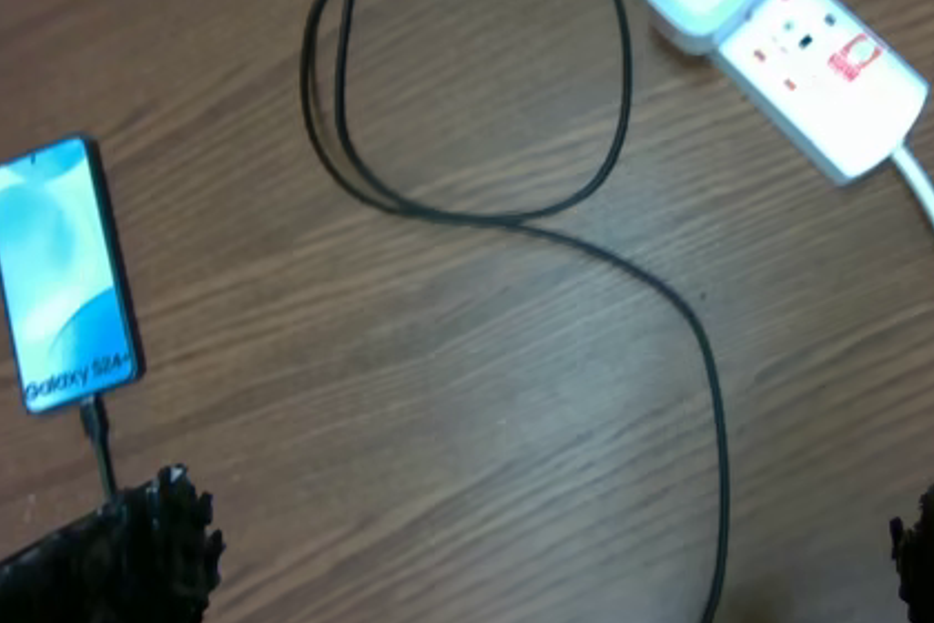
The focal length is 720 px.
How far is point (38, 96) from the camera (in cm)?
46.1
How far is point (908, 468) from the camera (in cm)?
36.4
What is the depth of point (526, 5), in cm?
42.5
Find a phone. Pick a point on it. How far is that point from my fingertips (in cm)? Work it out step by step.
Where the fingertips would meet: at (568, 516), depth ≈ 9.5 cm
Phone: at (47, 196), depth ≈ 44.0 cm
Forward = object depth - fingertip depth = 44.0 - 9.5 = 34.5 cm
Right of the fingertips ≈ -32.2 cm
Down from the fingertips ≈ -6.9 cm
Total distance = √(forward² + right² + down²) = √(34.5² + (-32.2)² + (-6.9)²) = 47.7 cm
